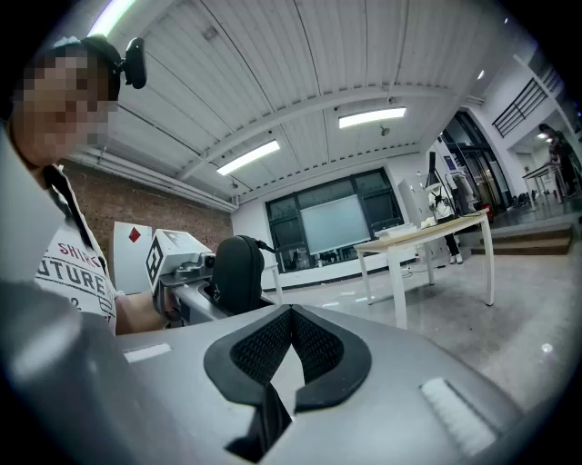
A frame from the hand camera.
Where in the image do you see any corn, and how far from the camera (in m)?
I can't tell, because I don't see any corn.
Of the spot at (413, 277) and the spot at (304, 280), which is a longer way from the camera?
The spot at (304, 280) sits farther back.
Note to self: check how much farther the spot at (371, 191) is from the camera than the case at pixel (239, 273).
I'd say 3.47 metres.
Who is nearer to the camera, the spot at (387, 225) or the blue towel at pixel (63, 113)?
I don't see the blue towel anywhere in the frame.
